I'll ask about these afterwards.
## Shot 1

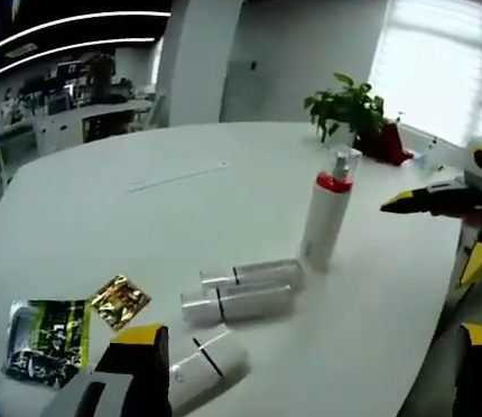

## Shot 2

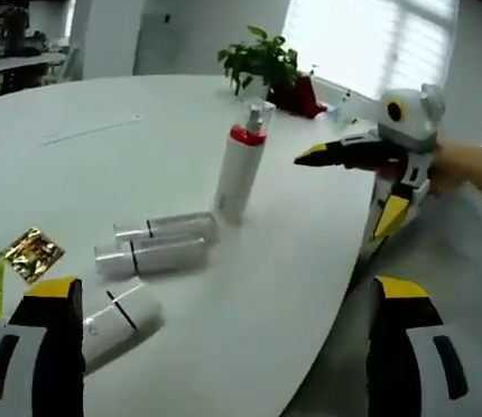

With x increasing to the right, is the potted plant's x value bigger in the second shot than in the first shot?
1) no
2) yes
1
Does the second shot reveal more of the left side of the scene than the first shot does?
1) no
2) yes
1
